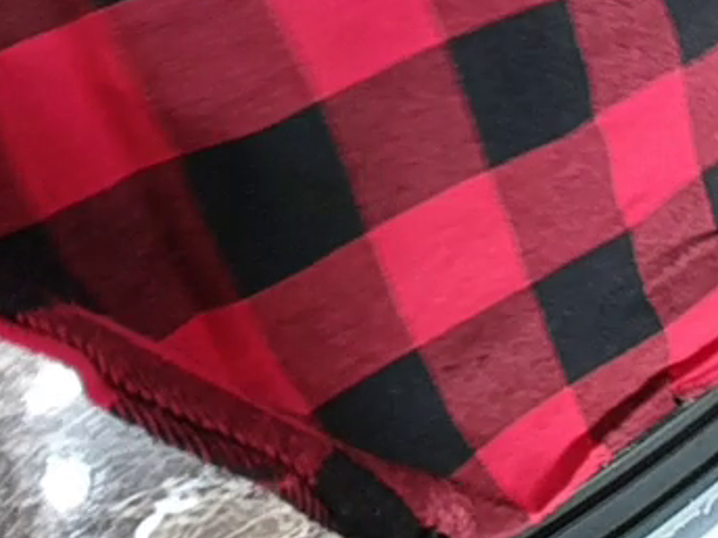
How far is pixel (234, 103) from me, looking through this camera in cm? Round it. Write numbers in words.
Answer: Seventeen centimetres.
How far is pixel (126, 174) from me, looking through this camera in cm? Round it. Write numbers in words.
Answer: Sixteen centimetres.
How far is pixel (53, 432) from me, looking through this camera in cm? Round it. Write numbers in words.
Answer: Eighteen centimetres.
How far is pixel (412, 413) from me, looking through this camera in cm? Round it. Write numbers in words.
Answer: Twenty-one centimetres.
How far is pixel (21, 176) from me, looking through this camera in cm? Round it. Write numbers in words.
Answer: Sixteen centimetres.
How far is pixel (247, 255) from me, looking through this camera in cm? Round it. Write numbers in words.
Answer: Eighteen centimetres.
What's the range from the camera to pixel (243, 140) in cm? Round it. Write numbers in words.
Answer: Seventeen centimetres.
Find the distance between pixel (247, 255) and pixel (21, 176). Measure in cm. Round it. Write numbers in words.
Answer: Six centimetres.
